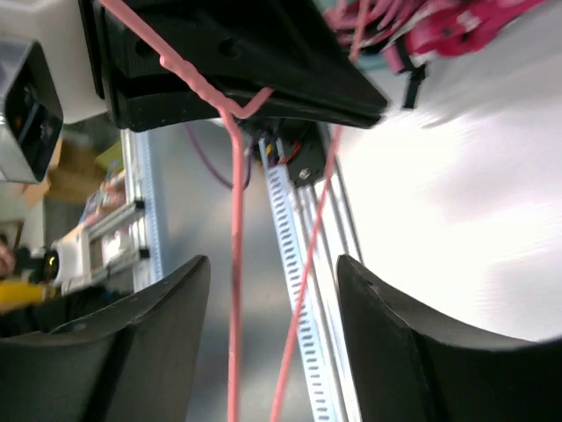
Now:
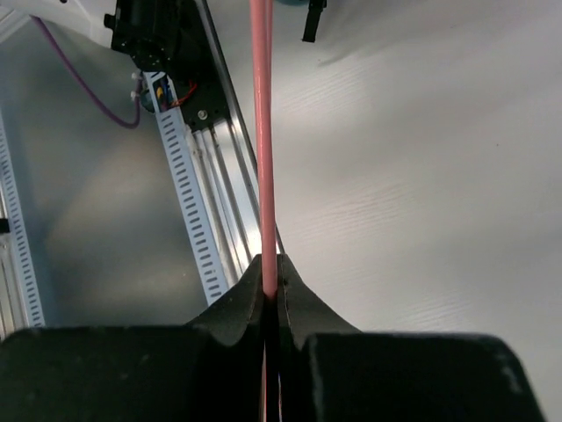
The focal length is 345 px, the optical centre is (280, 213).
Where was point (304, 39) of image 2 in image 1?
[405, 106]
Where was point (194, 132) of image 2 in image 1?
[297, 188]
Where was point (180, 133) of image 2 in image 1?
[284, 187]
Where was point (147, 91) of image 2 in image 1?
[258, 149]
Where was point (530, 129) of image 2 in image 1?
out of view
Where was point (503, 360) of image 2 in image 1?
on the gripper
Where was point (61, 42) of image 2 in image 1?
hidden
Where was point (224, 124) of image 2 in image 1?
[324, 181]
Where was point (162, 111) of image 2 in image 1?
[270, 166]
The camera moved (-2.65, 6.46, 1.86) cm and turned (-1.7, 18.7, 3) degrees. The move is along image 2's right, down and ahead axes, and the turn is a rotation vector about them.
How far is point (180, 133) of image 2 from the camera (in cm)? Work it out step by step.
Same point in image 1: (284, 187)
Lens distortion: small
Without the rotation = (284, 187) rotated by (1.7, -18.7, -3) degrees = (166, 178)
Shift in y = 178 − 133 = 45 px
Pixels from centre = 178 − 213 = -35 px
Depth = (focal length × move down − pixels from centre × move ahead) / shift = (345 × 6.46 − (-35) × 1.86) / 45 = (2228.7 − (-65.1)) / 45 = 2293.8 / 45 = 51.0 cm
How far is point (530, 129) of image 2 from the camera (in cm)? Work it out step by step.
Same point in image 1: out of view, so can't triangulate
Depth by eye ≈ 35.4 cm
